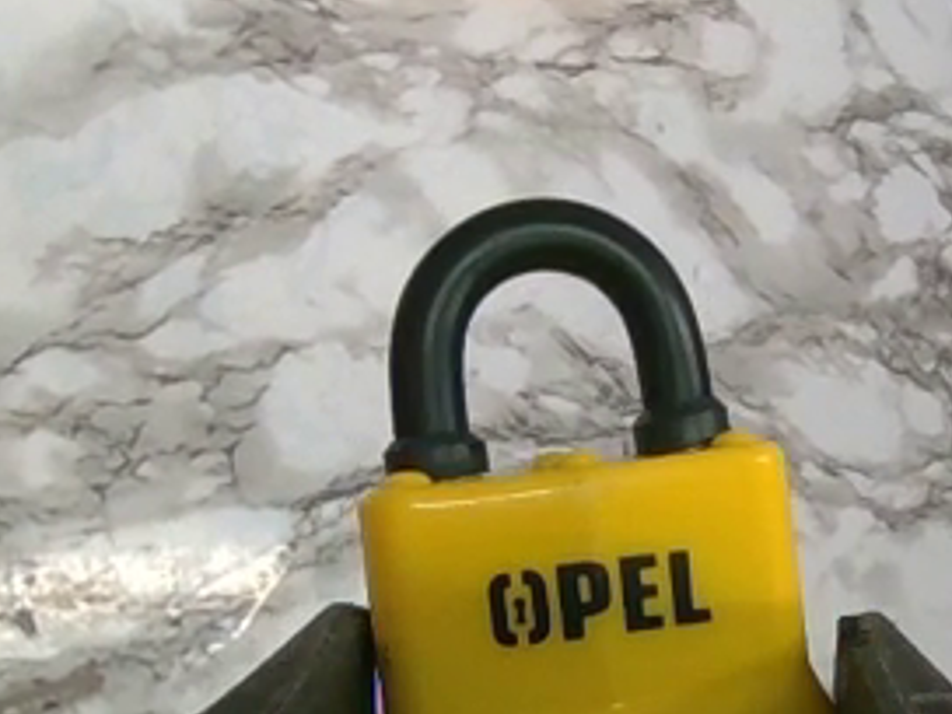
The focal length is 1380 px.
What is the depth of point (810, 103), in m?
0.637
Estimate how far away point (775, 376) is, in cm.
58.8
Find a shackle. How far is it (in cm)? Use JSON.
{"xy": [530, 236], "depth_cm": 14.2}
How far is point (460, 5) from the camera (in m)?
0.513
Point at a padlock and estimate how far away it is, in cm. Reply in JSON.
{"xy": [582, 617], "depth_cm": 13.6}
